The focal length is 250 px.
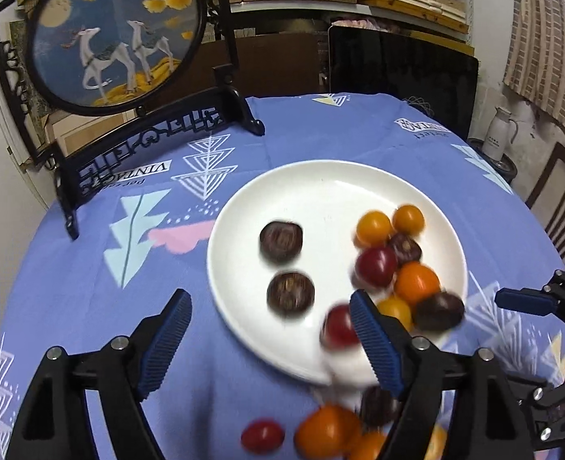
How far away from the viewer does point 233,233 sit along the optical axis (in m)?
0.25

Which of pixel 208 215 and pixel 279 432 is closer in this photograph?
pixel 279 432

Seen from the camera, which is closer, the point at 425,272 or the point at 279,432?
the point at 279,432

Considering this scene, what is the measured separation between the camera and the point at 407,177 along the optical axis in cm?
33.6

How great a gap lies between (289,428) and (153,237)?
25.3cm

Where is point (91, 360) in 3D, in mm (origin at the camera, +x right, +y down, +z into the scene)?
(-66, 46, 59)

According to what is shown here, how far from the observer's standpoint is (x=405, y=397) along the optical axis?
0.182ft

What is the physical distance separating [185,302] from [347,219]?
216 millimetres

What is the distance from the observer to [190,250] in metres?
0.26

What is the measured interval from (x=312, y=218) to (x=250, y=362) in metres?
0.17

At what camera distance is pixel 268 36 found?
2.798ft

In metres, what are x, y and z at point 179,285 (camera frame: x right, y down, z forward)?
(-0.104, 0.057, 0.233)

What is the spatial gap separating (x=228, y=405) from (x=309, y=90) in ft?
4.00

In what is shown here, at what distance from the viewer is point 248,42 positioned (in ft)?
2.82

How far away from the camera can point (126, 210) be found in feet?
1.02

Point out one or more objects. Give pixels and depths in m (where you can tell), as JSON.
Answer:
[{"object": "black panel", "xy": [403, 79], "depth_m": 0.972}, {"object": "black stand", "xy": [119, 31]}, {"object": "white jug", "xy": [499, 132]}, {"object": "white plate", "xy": [314, 189], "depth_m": 0.304}]

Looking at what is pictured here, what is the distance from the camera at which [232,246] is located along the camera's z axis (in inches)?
9.37

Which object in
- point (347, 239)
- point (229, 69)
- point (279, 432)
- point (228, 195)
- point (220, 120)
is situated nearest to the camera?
point (279, 432)
